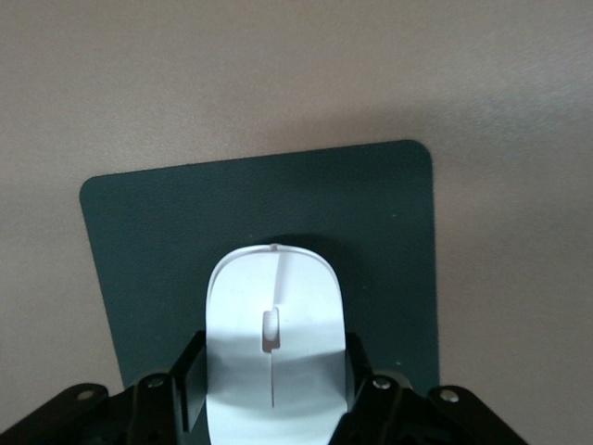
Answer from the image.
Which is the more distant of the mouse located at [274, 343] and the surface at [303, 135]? the surface at [303, 135]
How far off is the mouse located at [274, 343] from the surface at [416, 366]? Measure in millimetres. about 84mm
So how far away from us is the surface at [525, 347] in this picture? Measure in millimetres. about 174mm
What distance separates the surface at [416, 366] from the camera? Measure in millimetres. about 178mm
